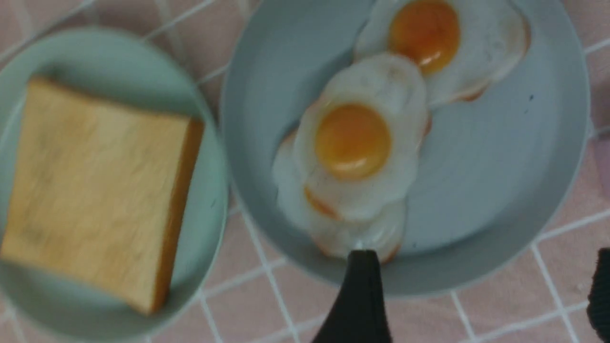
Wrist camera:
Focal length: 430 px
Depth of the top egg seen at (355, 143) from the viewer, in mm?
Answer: ~227 mm.
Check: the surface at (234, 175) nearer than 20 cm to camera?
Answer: No.
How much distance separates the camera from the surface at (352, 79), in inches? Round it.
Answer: ~9 in.
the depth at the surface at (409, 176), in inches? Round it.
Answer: ~9 in.
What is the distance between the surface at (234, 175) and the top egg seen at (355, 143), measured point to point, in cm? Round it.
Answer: ~7 cm.
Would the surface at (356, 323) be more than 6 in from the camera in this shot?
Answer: No.
